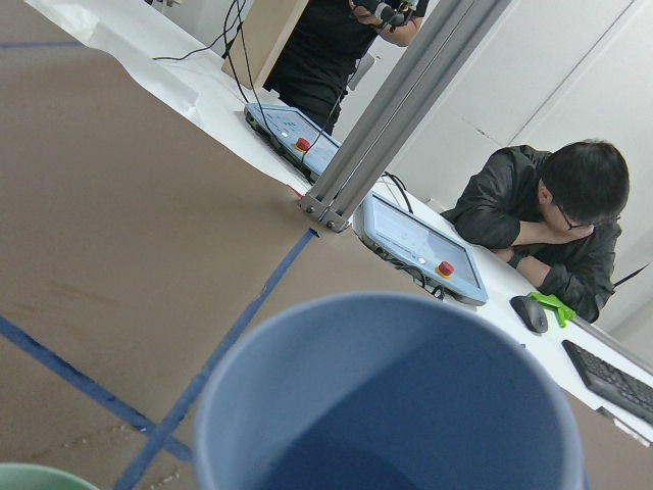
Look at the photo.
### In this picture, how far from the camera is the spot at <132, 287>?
36.4 centimeters

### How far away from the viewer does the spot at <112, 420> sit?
27.8 centimeters

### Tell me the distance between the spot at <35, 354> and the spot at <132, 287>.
9.2 centimeters

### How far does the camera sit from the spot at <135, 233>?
41.1 centimeters

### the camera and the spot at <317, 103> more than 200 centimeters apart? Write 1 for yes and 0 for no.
0

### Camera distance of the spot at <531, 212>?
129.6 centimeters

